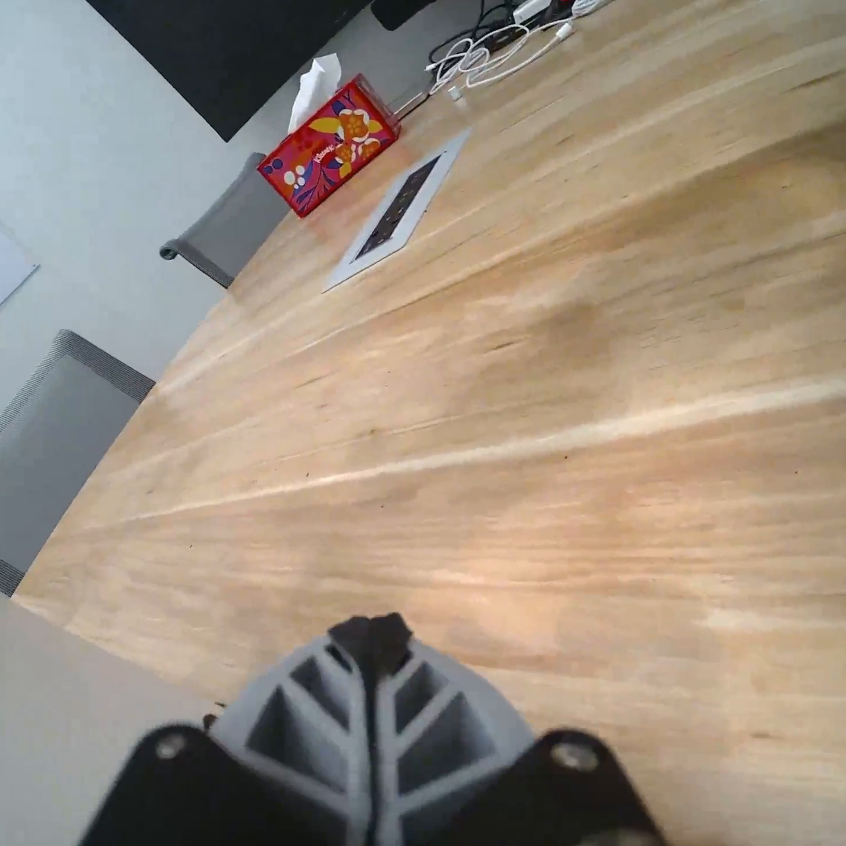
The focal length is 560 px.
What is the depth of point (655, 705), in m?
0.136
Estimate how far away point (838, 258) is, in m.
0.173
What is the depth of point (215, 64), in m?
1.263
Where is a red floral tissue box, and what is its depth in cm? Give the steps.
Pixel: (353, 129)
Endpoints: (277, 191), (381, 102)
Apparent size = √((381 − 277)² + (191 − 102)²) = 137 px
Actual size ≈ 23.5 cm
Depth = focal length × actual size ÷ apparent size = 560 × 23.5 ÷ 137 = 96.1 cm
